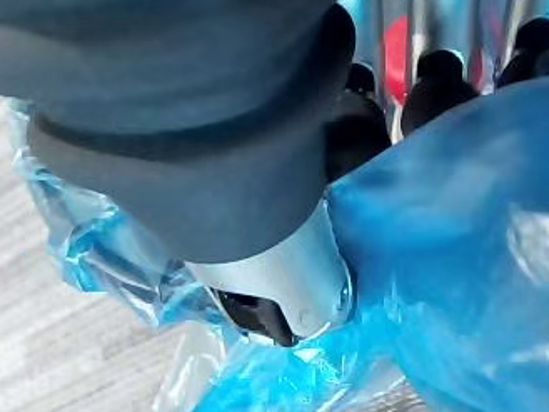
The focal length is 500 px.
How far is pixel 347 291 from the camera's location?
0.10 m

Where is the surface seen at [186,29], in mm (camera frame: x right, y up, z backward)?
(-8, 17, -48)

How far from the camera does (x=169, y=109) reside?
0.06 m

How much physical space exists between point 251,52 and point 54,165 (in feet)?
0.09

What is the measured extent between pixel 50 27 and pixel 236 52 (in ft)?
0.05

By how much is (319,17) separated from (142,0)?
2.1cm

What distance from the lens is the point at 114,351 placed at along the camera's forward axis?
63.3 centimetres

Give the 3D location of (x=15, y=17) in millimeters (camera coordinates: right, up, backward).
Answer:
(-23, 17, -49)

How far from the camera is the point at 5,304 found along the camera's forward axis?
0.75m

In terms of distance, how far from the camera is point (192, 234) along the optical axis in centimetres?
7.1

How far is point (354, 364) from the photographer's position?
114mm

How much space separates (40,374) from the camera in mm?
687

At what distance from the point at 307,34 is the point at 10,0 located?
28 millimetres

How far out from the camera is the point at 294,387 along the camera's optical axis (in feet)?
0.41

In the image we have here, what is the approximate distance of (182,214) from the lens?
0.07 metres

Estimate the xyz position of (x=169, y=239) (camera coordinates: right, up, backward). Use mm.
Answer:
(-14, -4, -72)
